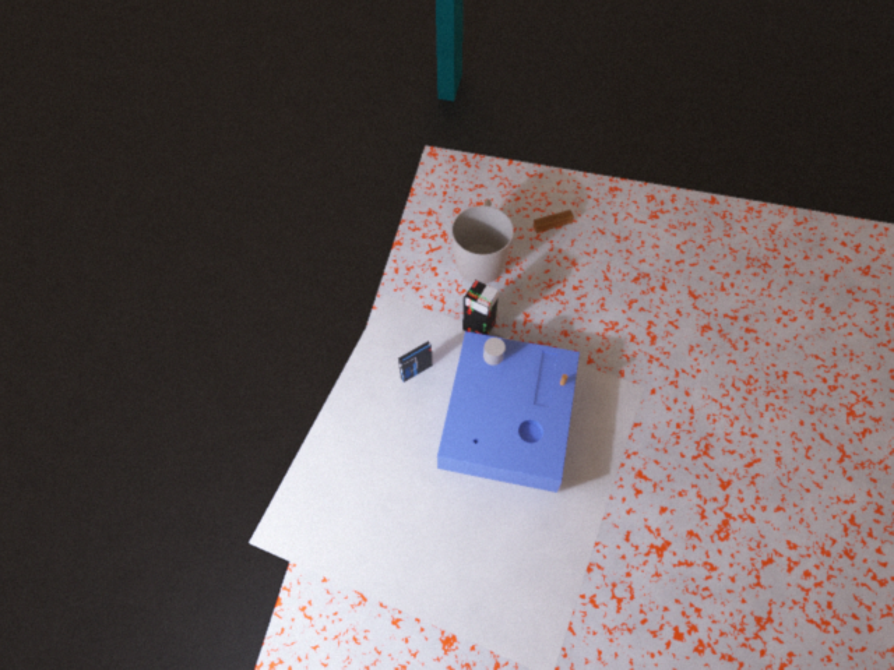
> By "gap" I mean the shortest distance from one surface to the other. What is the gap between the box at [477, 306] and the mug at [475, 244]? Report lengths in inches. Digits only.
2
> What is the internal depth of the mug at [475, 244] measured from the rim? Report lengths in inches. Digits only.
3
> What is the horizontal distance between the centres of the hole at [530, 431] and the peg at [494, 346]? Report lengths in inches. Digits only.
5
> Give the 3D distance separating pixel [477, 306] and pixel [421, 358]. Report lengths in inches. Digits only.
4
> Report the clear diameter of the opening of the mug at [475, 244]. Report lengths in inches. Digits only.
3
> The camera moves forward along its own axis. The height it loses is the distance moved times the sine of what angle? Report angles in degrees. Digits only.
61
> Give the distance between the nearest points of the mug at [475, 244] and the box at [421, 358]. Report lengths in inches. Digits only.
6
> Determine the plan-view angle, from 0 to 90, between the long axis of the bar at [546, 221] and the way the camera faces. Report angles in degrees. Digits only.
72
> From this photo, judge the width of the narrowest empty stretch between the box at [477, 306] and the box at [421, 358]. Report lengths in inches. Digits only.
3
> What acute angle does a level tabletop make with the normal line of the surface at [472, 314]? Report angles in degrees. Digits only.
0
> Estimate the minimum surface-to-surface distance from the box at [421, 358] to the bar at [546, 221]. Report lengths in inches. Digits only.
11
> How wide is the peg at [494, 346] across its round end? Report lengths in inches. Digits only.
1
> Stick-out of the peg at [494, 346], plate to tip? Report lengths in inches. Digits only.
1
